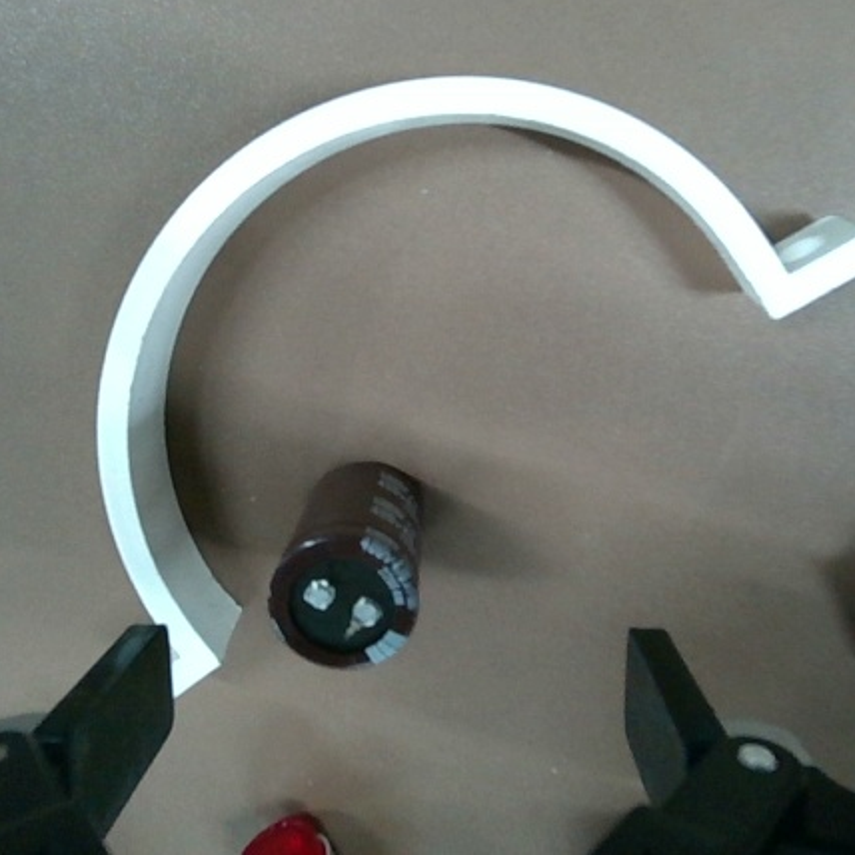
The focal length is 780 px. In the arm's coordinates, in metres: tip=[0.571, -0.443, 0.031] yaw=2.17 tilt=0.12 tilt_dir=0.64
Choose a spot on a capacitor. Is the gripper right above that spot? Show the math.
Capacitor: at (346, 580)
Going straight down, the gripper lands at: (407, 594)
Error right in the picture ≈ -0.008 m
Error up in the picture ≈ 0.027 m
Picture right, in the arm's axes = (cos(yaw), sin(yaw)) = (cos(2.17), sin(2.17)) = (-0.564, 0.826)
Picture up, in the arm's axes = (-sin(yaw), cos(yaw)) = (-0.826, -0.564)
Move = error right · picture right + error up · picture up = -0.008 · (-0.564, 0.826) + 0.027 · (-0.826, -0.564) = (-0.018, -0.022) m
Goal = tip + move = (0.571, -0.443) + (-0.018, -0.022) = (0.553, -0.465) m
Distance to move = √((-0.018)² + (-0.022)²) = 0.028 m
Lined up (within 0.02 m)? 0.028 ≥ 0.02, so no
